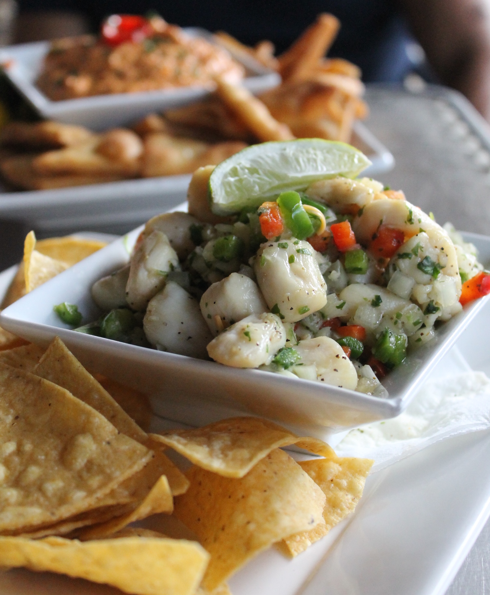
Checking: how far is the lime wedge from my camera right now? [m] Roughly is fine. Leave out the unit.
0.37
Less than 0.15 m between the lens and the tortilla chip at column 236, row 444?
Nope.
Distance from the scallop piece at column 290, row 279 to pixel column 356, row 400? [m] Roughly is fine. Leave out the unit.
0.05
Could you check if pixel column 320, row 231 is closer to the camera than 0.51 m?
Yep.
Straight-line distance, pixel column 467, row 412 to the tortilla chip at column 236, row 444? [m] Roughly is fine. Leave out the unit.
0.09
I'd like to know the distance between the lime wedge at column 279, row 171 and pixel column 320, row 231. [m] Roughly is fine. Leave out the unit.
0.03
